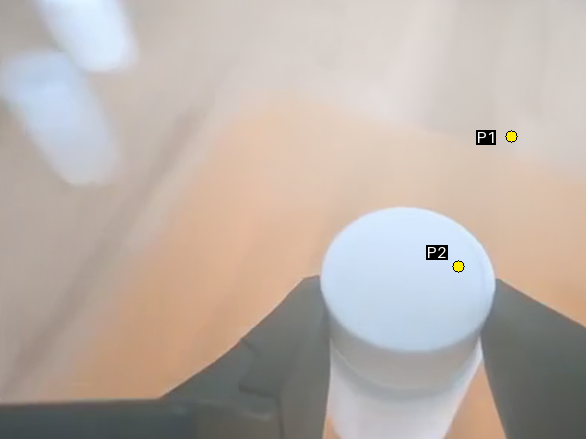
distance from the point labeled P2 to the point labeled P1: 22 cm
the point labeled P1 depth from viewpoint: 28 cm
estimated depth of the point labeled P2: 9 cm
